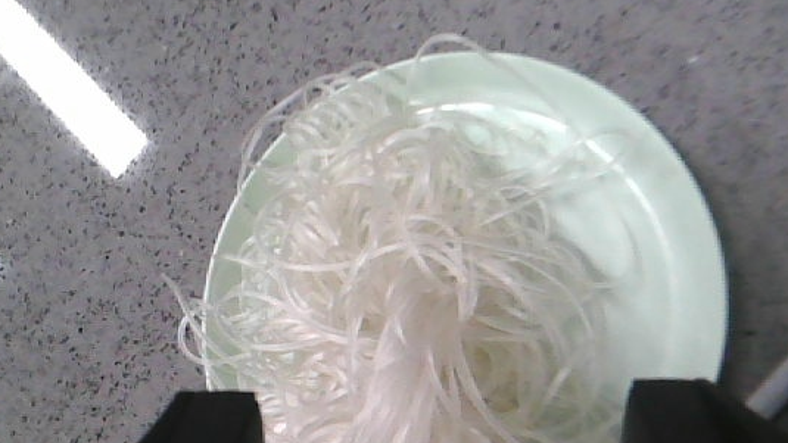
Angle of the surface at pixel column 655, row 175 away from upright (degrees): 47
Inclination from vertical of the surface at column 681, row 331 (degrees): 54
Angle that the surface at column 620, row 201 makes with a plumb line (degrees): 74
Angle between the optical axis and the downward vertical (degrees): 21
